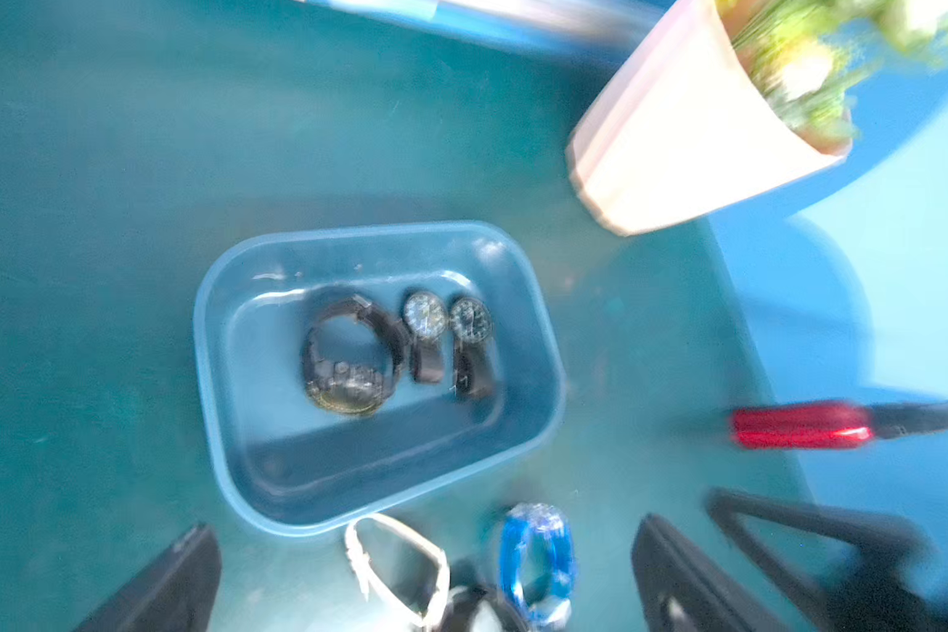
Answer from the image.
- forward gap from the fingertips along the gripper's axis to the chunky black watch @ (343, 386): 14 cm
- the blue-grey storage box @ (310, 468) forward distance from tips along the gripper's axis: 13 cm
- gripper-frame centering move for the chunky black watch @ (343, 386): left: 5 cm; down: 8 cm
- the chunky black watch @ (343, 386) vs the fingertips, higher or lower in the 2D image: higher
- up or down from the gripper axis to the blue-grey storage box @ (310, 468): down
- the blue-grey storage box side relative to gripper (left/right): left
